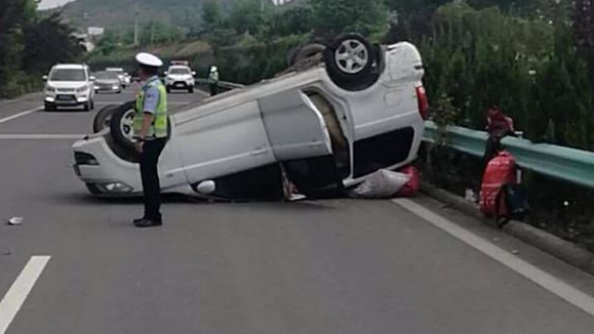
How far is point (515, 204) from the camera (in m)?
12.53
